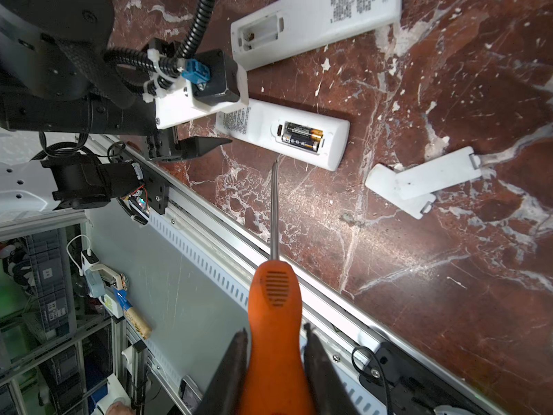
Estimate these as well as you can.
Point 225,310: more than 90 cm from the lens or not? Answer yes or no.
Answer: no
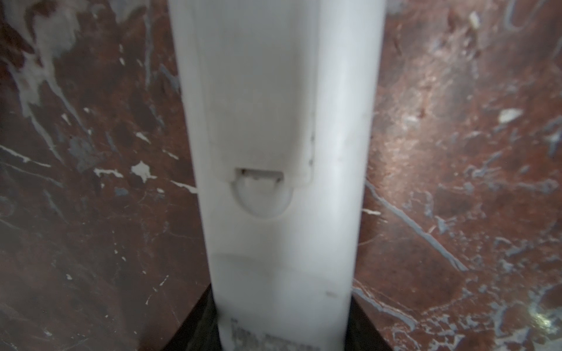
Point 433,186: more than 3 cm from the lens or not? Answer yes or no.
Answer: yes
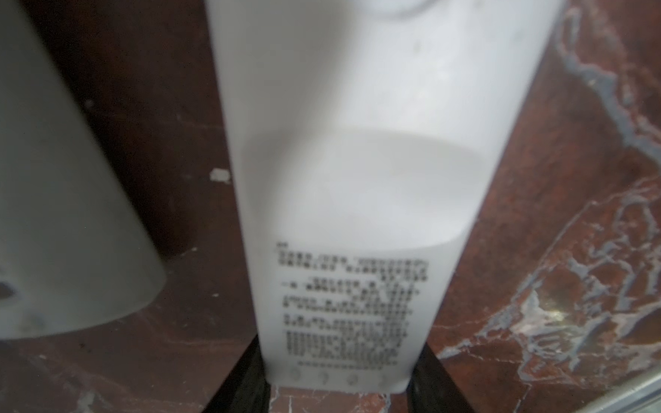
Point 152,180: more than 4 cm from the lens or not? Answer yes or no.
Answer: yes
